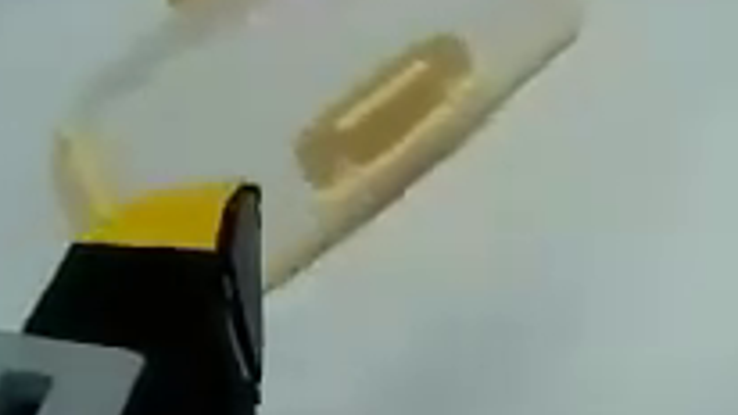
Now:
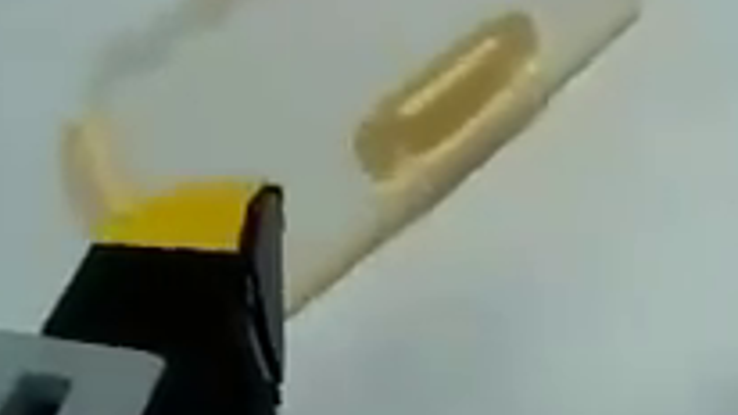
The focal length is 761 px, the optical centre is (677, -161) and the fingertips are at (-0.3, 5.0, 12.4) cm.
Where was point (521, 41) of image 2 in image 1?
[452, 61]
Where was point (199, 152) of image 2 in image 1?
[179, 160]
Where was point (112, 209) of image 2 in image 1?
[97, 212]
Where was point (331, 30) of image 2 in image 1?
[293, 52]
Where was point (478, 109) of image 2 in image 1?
[415, 123]
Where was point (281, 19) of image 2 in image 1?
[251, 43]
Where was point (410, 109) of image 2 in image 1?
[346, 123]
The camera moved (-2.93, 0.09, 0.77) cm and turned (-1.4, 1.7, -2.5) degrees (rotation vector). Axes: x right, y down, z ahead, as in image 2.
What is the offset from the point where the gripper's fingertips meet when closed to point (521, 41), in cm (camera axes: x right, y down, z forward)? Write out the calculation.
Same point in image 1: (452, 61)
Lens distortion: too large to triangulate
Depth by eye: about 19.3 cm
Right of the camera: about -4.1 cm
Down from the camera: about 5.3 cm
Offset = (right, down, depth) - fingertips = (-4.1, 5.3, 19.3) - (-0.3, 5.0, 12.4) = (-3.8, 0.3, 6.9) cm
Would closing now pinch that exact spot? no
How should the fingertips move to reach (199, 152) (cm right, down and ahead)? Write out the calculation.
Same point in image 1: (179, 160)
Lens distortion: too large to triangulate
Depth by eye: about 17.3 cm
Right of the camera: about -13.7 cm
Down from the camera: about 9.0 cm
Offset = (right, down, depth) - fingertips = (-13.7, 9.0, 17.3) - (-0.3, 5.0, 12.4) = (-13.4, 4.0, 4.9) cm
Would closing now pinch that exact spot? no
